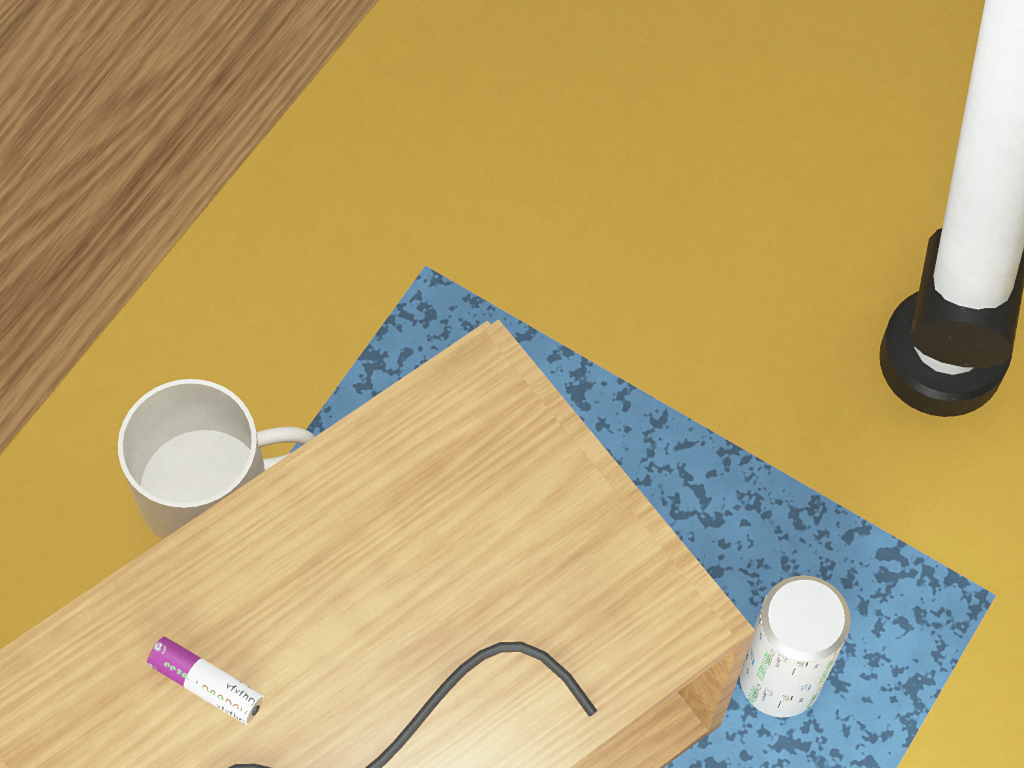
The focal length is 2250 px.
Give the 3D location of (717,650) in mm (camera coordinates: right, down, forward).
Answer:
(114, 148, 1250)

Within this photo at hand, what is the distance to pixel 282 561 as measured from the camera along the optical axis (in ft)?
4.163

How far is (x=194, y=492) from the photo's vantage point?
149.8 cm

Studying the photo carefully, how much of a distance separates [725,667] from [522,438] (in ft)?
0.583

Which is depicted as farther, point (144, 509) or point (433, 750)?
point (144, 509)

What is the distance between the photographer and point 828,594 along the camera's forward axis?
52.63 inches

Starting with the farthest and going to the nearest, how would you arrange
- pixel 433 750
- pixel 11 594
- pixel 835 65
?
1. pixel 835 65
2. pixel 11 594
3. pixel 433 750

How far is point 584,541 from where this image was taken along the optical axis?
1.275 metres

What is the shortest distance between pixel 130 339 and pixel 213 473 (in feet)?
0.388

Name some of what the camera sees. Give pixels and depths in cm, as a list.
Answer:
- mug [192,450]: 151.0 cm
- can [794,645]: 132.4 cm

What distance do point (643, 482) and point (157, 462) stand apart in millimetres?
325

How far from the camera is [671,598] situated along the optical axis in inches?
49.68

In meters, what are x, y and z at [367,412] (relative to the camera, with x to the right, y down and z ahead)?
(-0.084, 0.017, 1.305)

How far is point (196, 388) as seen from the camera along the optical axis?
145.1 cm

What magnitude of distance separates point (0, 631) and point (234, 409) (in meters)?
0.210

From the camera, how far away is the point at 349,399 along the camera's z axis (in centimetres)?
153.0

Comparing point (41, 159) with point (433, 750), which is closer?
point (433, 750)

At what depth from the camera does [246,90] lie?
2.650 m
